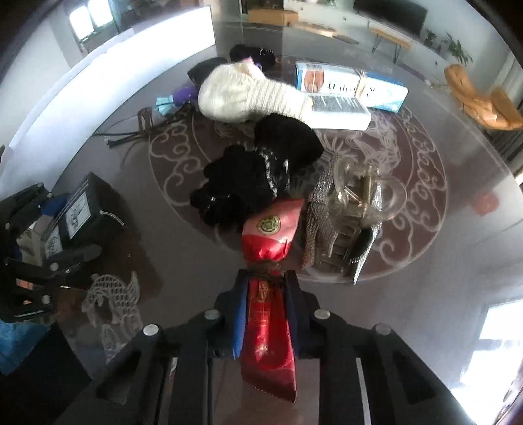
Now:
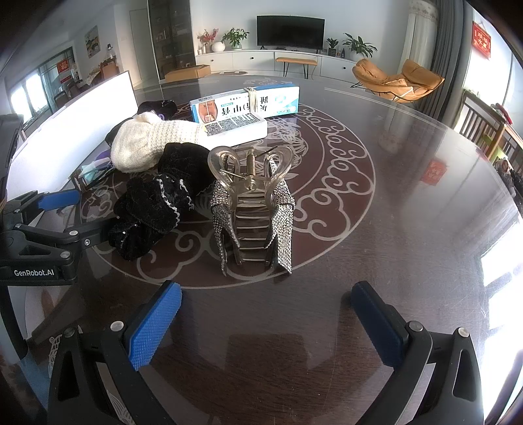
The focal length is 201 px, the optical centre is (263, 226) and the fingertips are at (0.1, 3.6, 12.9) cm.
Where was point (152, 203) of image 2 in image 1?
[255, 181]
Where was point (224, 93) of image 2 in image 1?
[333, 67]
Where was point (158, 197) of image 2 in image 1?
[262, 176]
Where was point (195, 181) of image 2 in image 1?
[297, 164]
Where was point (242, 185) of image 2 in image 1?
[354, 208]
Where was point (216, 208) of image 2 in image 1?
[316, 206]
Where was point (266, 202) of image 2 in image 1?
[361, 220]
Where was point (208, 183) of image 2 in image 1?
[303, 165]
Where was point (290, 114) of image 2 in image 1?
[389, 112]
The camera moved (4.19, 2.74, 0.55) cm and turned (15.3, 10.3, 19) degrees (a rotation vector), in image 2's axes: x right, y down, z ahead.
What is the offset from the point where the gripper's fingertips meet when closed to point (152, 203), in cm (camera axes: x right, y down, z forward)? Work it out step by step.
Match in image 1: (255, 181)
Lens distortion: too large to triangulate
Depth by eye ≈ 12.2 cm
Right of the camera ≈ -7.6 cm
Down from the camera ≈ -1.6 cm
From the fingertips = (right, down, depth) - fingertips = (-7.6, -1.6, 12.2) - (0.1, 3.6, 12.9) = (-7.7, -5.2, -0.7) cm
Between the fingers? no
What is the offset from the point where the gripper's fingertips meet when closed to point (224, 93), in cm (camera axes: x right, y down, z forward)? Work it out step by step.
Match in image 1: (333, 67)
Lens distortion: too large to triangulate
Depth by eye ≈ 21.7 cm
Right of the camera ≈ -5.1 cm
Down from the camera ≈ -17.2 cm
From the fingertips = (right, down, depth) - fingertips = (-5.1, -17.2, 21.7) - (0.1, 3.6, 12.9) = (-5.2, -20.8, 8.8) cm
Between the fingers? no
